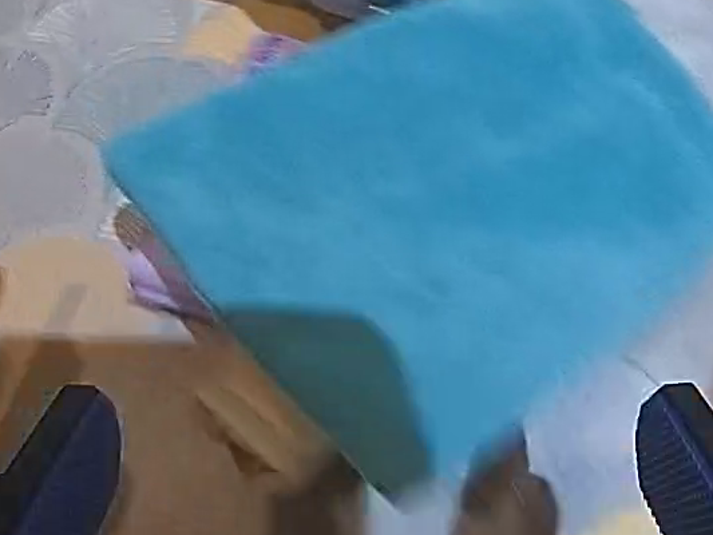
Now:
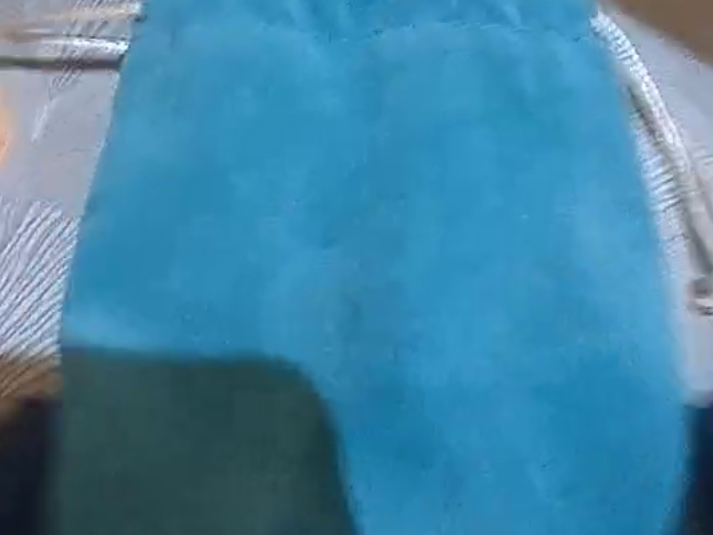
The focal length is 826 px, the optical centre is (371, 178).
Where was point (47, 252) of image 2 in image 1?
[614, 395]
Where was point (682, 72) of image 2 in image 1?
out of view
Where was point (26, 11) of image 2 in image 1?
hidden
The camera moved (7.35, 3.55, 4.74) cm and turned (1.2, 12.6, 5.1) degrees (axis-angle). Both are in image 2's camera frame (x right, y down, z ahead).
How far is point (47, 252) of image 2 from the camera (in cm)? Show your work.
Match in image 1: (614, 395)
Lens distortion: too large to triangulate
Depth ≈ 13.1 cm
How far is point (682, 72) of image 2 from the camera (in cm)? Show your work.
Match in image 1: out of view, so can't triangulate
Depth ≈ 14.9 cm
